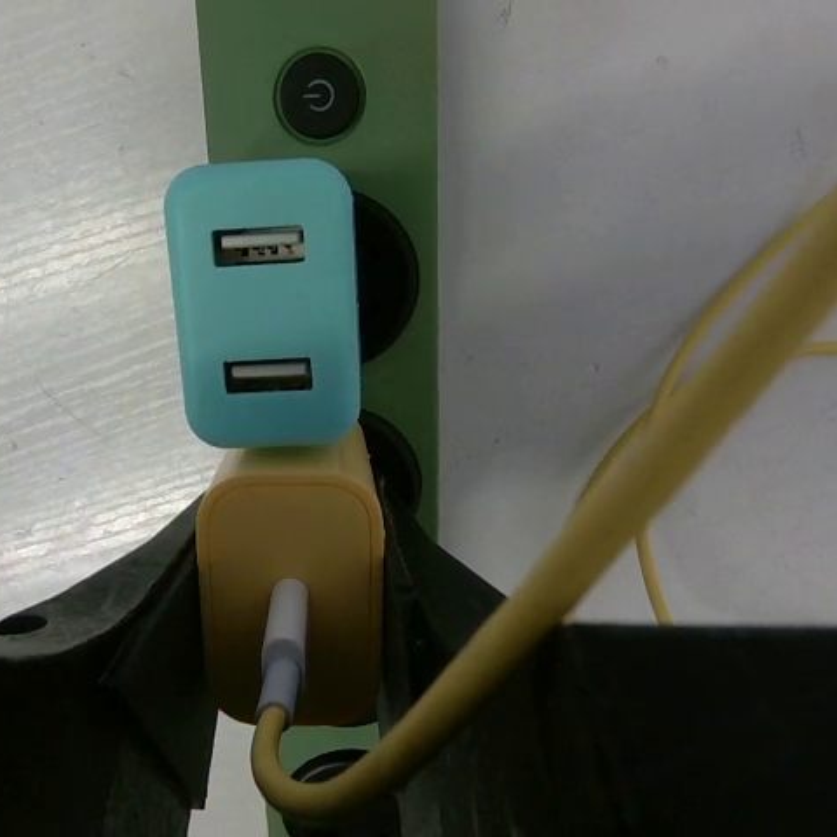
I'm trying to figure out which is farther from the gripper's fingertips, the teal USB charger or the yellow plug. Which is it?
teal USB charger
Answer up or down. In the frame, which way is the teal USB charger from the green power strip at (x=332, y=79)?
down
Does forward motion of 69 millimeters put the gripper's fingertips on the far side of the point level with the green power strip?
Yes.
